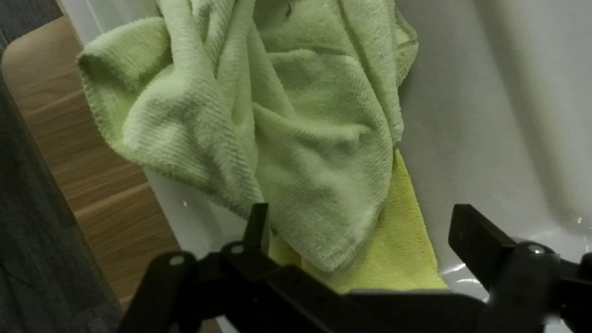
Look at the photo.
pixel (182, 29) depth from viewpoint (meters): 0.148
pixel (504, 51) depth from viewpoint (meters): 0.237
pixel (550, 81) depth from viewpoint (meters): 0.226
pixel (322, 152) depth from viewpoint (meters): 0.202
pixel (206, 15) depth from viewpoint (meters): 0.156
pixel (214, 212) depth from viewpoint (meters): 0.171
